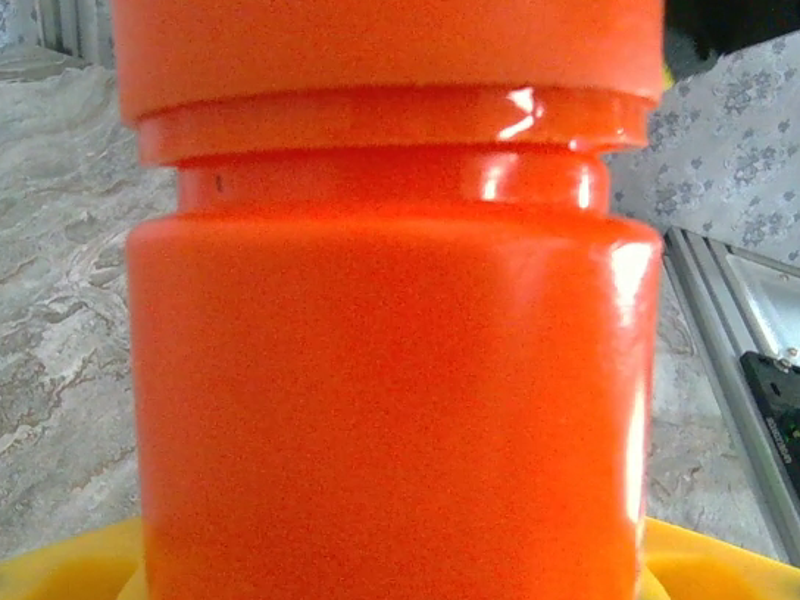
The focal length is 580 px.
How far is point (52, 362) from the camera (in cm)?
32.9
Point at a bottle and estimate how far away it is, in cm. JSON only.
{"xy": [390, 402], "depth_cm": 4.7}
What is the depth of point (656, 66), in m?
0.05
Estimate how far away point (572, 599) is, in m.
0.05
